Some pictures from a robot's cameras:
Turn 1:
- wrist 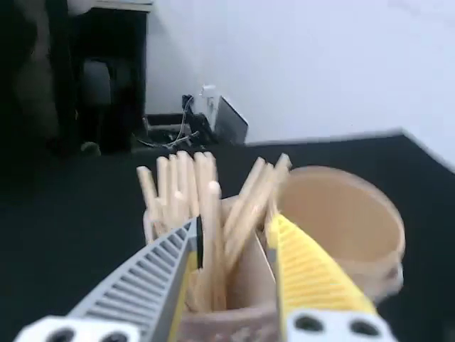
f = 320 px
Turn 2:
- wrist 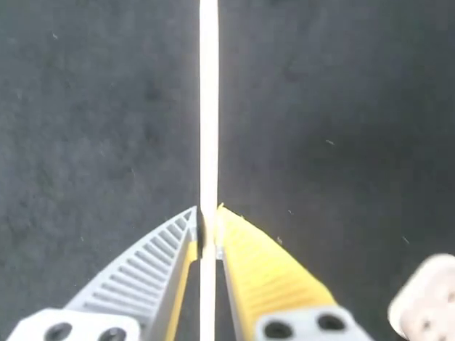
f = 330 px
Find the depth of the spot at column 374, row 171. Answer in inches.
9.4 in
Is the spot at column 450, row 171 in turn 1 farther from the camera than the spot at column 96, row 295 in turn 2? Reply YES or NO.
YES
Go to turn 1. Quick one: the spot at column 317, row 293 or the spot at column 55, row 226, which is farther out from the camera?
The spot at column 55, row 226
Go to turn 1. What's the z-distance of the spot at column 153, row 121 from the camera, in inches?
69.1 in
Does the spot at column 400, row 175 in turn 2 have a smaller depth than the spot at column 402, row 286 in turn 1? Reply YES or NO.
YES
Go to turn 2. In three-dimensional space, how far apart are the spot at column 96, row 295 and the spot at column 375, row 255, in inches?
8.8 in
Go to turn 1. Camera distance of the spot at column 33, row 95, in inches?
22.8 in
